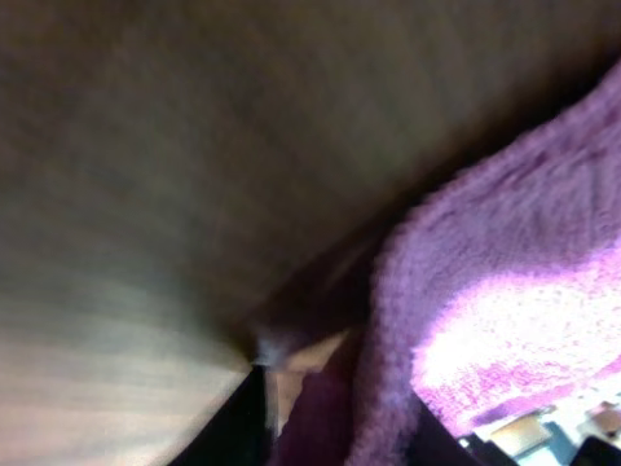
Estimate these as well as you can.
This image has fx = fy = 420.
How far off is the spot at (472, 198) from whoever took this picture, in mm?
64 mm.
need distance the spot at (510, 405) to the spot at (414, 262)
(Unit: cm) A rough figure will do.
12 cm.
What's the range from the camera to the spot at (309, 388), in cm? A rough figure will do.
9 cm.
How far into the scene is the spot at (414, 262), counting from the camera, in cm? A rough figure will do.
7 cm.
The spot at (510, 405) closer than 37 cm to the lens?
Yes.
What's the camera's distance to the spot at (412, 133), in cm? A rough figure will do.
5 cm.
